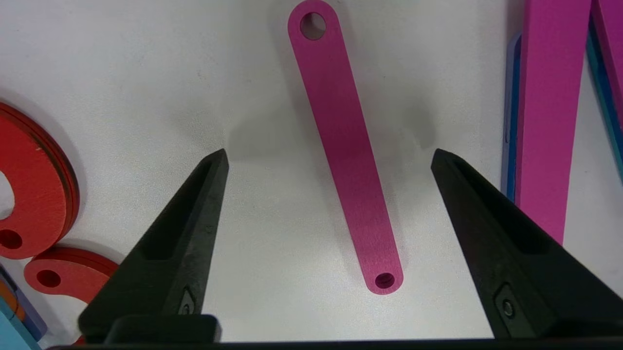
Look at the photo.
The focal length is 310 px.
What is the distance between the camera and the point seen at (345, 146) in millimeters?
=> 124 millimeters
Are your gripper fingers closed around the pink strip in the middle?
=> No, your fingers are open, with gaps on both sides of the strip.
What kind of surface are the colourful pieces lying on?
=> They are lying on a smooth, plain whitish-grey surface.
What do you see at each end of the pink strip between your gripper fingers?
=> A round hole
